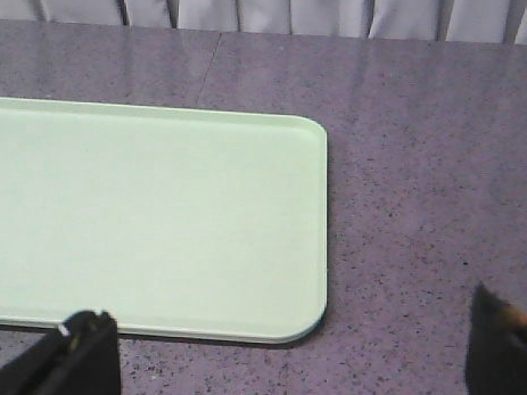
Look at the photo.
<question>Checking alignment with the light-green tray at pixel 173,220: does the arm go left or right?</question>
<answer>left</answer>
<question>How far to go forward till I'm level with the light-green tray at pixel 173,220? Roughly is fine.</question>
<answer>30 centimetres or so.</answer>
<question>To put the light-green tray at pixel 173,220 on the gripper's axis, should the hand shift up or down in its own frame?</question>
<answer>You'd move down.</answer>
